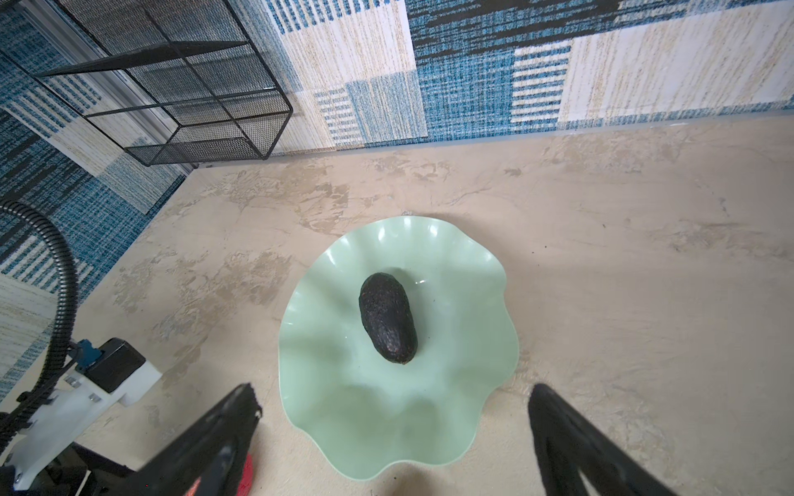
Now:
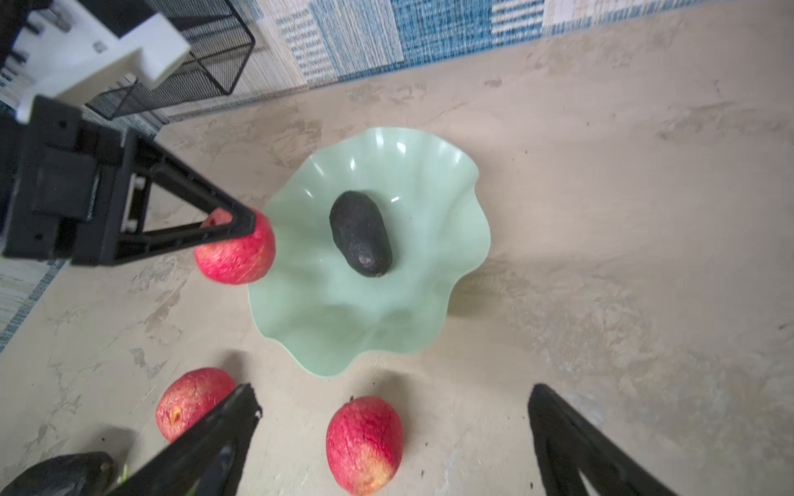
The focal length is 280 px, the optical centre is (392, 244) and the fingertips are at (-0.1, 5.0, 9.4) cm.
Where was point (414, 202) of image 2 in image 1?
[440, 287]
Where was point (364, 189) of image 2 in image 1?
[392, 268]
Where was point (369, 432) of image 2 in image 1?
out of view
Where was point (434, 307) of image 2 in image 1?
[463, 410]
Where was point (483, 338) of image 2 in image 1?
[508, 441]
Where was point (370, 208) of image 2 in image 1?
[398, 294]
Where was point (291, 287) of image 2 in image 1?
[317, 365]
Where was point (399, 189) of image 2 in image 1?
[426, 273]
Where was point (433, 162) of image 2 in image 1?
[461, 255]
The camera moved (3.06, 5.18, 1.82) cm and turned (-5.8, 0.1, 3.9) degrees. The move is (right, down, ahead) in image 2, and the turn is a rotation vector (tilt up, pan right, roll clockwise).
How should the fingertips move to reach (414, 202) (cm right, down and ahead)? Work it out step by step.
Match in image 1: (440, 287)
Lens distortion: small, but non-square pixels can throw off triangulation
Depth by eye ≈ 30.1 cm
Right of the camera ≈ 2.3 cm
Down from the camera ≈ -4.3 cm
From the fingertips = (right, down, depth) − fingertips = (2.3, -4.3, 30.1) − (-0.1, 5.0, 9.4) = (2.4, -9.3, 20.7) cm
Between the fingers? no
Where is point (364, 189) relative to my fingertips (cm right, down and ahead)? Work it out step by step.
Match in image 1: (392, 268)
Lens distortion: small, but non-square pixels can throw off triangulation
Depth by eye ≈ 32.2 cm
Right of the camera ≈ -3.2 cm
Down from the camera ≈ -6.0 cm
From the fingertips = (right, down, depth) − fingertips = (-3.2, -6.0, 32.2) − (-0.1, 5.0, 9.4) = (-3.1, -11.0, 22.8) cm
Between the fingers? no
